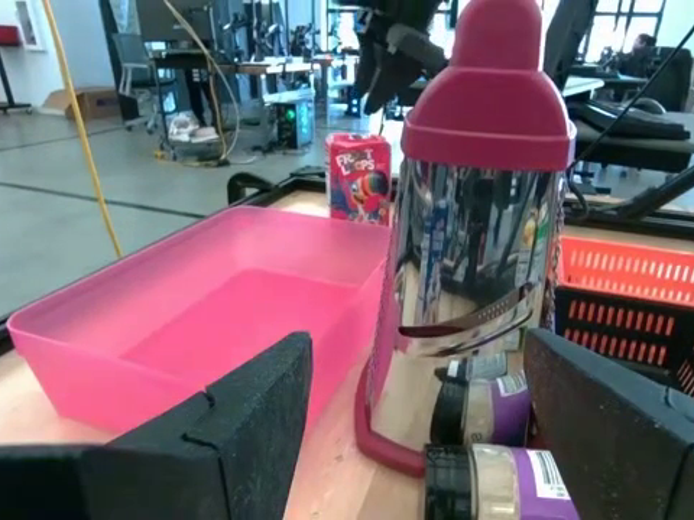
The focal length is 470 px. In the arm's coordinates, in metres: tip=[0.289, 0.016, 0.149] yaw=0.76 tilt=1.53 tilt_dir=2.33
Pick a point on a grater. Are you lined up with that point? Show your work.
Grater: pixel (477, 246)
Spot straight below the gripper: below the picture
Offset right in the picture ~ 0.039 m
Offset up in the picture ~ 0.112 m
Picture right, in the arm's axes = (cos(yaw), sin(yaw)) = (cos(0.76), sin(0.76)) = (0.725, 0.689)
Picture up, in the arm's axes = (-sin(yaw), cos(yaw)) = (-0.689, 0.725)
Move = offset right * picture right + offset up * picture up = 0.039 * (0.725, 0.689) + 0.112 * (-0.689, 0.725) = (-0.049, 0.108) m
Target = tip + move = (0.289, 0.016) + (-0.049, 0.108) = (0.240, 0.124) m
Length of the move = sqrt((-0.049)**2 + 0.108**2) = 0.119 m
Lined up (within 0.02 m)? 0.119 >= 0.02, so no
